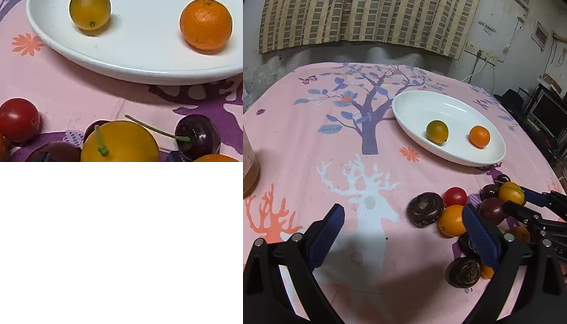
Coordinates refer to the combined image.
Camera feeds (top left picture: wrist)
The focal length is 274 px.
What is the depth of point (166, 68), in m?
0.21
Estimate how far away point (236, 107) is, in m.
0.19
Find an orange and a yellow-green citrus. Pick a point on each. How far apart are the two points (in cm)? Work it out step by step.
Orange: at (205, 24), depth ≈ 20.1 cm
Yellow-green citrus: at (89, 9), depth ≈ 22.9 cm
Gap in the image plane ≈ 9.4 cm
Depth gap = 22.9 − 20.1 = 2.8 cm
Distance = √(gap in the image plane² + depth gap²) = √(9.4² + 2.8²) = 9.8 cm
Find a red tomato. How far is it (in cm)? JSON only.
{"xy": [17, 120], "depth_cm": 16.7}
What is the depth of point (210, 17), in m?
0.20
